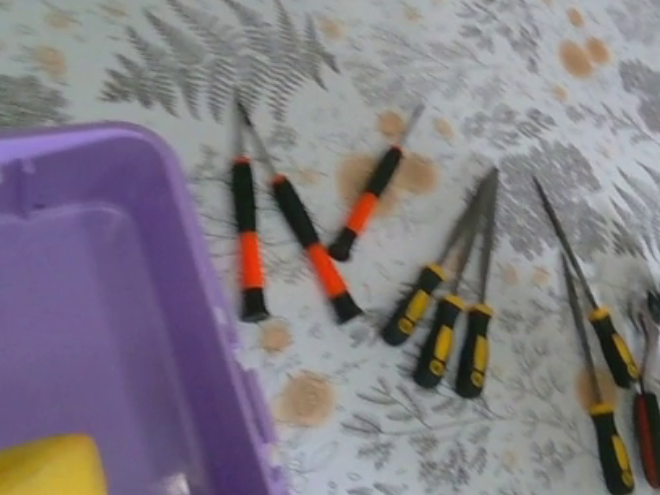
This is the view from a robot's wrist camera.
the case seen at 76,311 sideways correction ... 6 inches left
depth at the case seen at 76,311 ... 12 inches
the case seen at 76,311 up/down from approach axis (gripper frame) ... 4 inches down
